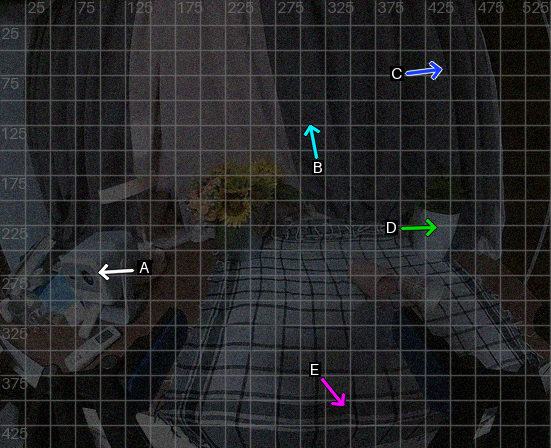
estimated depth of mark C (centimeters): 50.1
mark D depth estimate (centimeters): 58.0
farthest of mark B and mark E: mark B
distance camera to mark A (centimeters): 41.1
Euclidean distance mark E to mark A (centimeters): 50.6
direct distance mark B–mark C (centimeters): 44.3
